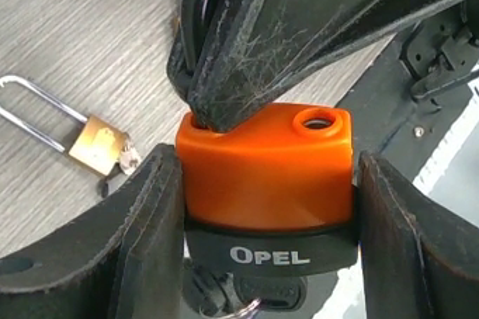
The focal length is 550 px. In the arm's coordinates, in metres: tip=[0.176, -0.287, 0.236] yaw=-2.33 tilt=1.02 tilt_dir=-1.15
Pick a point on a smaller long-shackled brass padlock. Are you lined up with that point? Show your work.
Smaller long-shackled brass padlock: at (100, 144)
Going straight down, the gripper lands at: (275, 159)
Error right in the image: about 0.005 m, ignoring height (the point only appears left of the landing spot because of the viewpoint)
Error up in the image: about -0.006 m, ignoring height (the point only appears above the landing spot because of the viewpoint)
Image right, in the arm's axes = (cos(yaw), sin(yaw)) = (cos(-2.33), sin(-2.33)) = (-0.688, -0.725)
Image up, in the arm's axes = (-sin(yaw), cos(yaw)) = (0.725, -0.688)
Move = error right * image right + error up * image up = 0.005 * (-0.688, -0.725) + (-0.006) * (0.725, -0.688) = (-0.008, 0.001) m
Target = tip + move = (0.176, -0.287) + (-0.008, 0.001) = (0.168, -0.286) m
Length of the move = sqrt((-0.008)^2 + 0.001^2) = 0.008 m
Lined up (within 0.02 m)? 0.008 < 0.02, so yes
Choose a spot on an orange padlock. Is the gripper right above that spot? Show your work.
Orange padlock: at (268, 193)
Going straight down, the gripper lands at: (275, 159)
Error right in the image: about -0.014 m
Error up in the image: about -0.005 m
Image right, in the arm's axes = (cos(yaw), sin(yaw)) = (cos(-2.33), sin(-2.33)) = (-0.688, -0.725)
Image up, in the arm's axes = (-sin(yaw), cos(yaw)) = (0.725, -0.688)
Move = error right * image right + error up * image up = -0.014 * (-0.688, -0.725) + (-0.005) * (0.725, -0.688) = (0.006, 0.014) m
Target = tip + move = (0.176, -0.287) + (0.006, 0.014) = (0.182, -0.273) m
Length of the move = sqrt(0.006^2 + 0.014^2) = 0.015 m
Lined up (within 0.02 m)? 0.015 < 0.02, so yes
